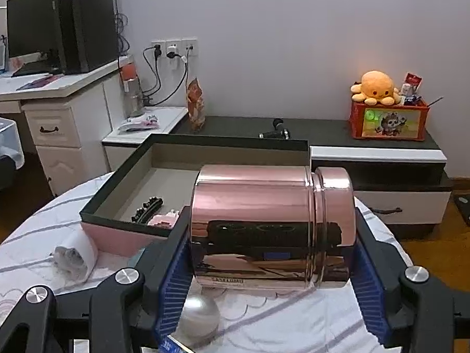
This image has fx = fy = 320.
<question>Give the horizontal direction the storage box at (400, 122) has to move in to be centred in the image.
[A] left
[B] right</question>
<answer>A</answer>
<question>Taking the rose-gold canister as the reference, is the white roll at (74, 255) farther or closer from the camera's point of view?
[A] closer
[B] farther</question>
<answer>B</answer>
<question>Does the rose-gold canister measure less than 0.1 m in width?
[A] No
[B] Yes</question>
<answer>B</answer>
